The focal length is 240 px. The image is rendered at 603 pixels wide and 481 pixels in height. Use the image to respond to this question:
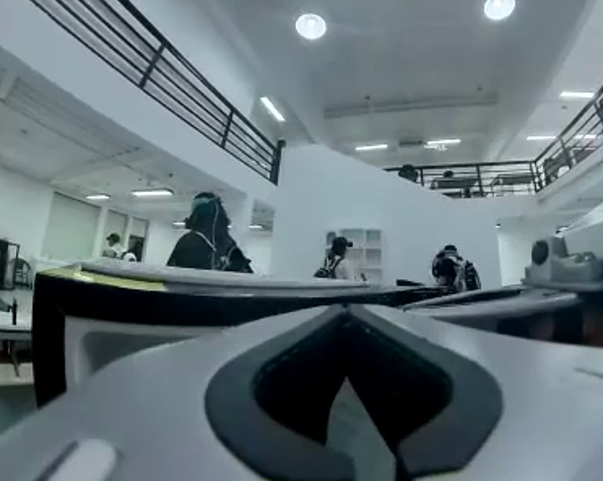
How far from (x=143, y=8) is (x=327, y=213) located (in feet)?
13.991

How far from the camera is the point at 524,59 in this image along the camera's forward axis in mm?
3094

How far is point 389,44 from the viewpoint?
3.946 metres

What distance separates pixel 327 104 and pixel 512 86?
5.266 meters

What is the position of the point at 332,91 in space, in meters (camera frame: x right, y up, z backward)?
(0.747, 4.015, -5.762)

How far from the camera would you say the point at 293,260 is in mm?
4598

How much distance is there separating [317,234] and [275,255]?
35.92 inches

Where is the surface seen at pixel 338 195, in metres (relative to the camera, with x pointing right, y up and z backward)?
(0.695, 0.835, -4.506)

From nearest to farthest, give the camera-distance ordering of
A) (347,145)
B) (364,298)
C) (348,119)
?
(364,298) → (348,119) → (347,145)

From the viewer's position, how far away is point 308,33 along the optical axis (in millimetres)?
3284

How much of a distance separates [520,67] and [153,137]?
744.3 cm

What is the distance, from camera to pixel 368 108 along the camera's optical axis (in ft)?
20.306

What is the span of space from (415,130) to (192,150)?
22.303 ft

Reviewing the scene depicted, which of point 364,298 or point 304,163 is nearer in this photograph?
point 364,298

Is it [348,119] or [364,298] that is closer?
[364,298]

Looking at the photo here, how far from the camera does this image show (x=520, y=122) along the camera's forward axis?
16.116ft

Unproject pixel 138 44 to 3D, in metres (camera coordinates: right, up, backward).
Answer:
(-2.059, 2.143, -2.089)

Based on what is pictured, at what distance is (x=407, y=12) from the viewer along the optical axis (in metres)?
3.077

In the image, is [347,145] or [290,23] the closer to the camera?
[290,23]

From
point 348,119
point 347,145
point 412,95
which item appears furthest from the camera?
point 347,145

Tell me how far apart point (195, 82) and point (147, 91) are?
0.997m

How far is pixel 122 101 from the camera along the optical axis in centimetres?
202.5

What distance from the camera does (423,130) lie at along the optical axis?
6694mm
